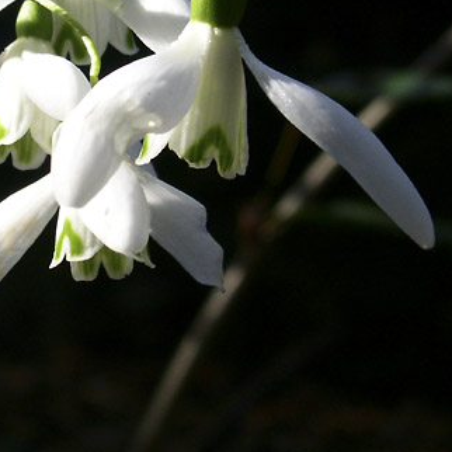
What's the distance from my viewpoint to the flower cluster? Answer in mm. About 180 mm.
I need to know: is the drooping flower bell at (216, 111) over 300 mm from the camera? Nope.
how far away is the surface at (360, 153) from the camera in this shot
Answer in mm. About 183 mm.
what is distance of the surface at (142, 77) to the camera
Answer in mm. About 182 mm.
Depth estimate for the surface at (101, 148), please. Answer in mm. About 180 mm.
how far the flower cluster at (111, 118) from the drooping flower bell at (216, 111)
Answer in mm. About 15 mm.
